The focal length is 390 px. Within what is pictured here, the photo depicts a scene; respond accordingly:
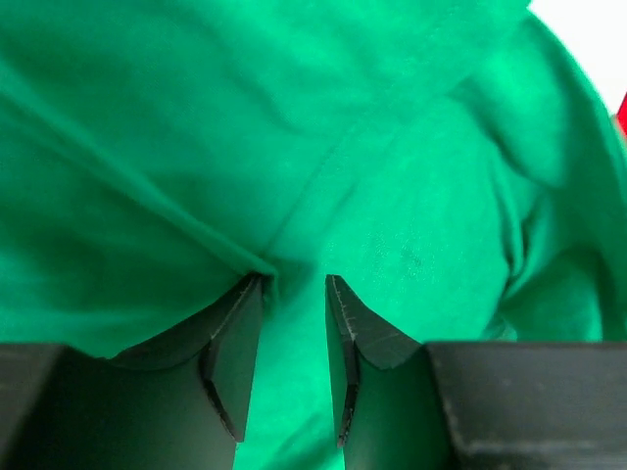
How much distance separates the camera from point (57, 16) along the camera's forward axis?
0.08m

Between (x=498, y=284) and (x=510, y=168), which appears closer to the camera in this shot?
(x=510, y=168)

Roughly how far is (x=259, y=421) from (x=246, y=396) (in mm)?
95

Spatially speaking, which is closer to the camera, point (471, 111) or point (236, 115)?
point (236, 115)

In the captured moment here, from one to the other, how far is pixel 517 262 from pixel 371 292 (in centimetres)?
11.2

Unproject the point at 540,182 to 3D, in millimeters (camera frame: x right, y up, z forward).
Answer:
(127, 30, 206)

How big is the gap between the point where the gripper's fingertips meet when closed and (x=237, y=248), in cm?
2.7

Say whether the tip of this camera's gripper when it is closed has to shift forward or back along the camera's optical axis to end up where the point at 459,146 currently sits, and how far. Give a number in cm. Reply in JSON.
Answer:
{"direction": "forward", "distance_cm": 2.2}

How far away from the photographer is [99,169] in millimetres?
103

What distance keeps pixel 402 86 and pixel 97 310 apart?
12.6cm

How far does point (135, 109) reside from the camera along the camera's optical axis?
0.332 ft

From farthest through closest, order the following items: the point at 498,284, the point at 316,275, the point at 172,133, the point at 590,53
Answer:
the point at 498,284 > the point at 590,53 > the point at 316,275 > the point at 172,133

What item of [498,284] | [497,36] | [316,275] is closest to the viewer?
[497,36]

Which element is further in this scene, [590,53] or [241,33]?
[590,53]

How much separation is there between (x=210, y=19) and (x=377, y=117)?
66 mm

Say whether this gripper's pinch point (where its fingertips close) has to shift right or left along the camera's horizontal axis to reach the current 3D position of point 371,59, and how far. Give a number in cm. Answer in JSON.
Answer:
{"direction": "right", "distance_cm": 2.6}

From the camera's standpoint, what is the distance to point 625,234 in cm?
20.9

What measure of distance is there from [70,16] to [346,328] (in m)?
0.10

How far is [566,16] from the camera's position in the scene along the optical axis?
0.17m

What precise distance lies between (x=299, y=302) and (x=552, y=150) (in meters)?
0.15

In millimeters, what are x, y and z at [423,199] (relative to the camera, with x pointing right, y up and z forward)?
(53, 18, 174)

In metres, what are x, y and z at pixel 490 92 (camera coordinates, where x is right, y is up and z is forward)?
(0.076, 0.061, 0.158)

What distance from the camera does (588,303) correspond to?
9.09 inches

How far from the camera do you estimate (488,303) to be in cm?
24.7

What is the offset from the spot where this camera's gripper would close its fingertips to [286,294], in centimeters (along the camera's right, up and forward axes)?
(-0.3, -0.6, 1.0)

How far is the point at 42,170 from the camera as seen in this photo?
3.80 inches

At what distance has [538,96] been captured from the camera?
167 millimetres
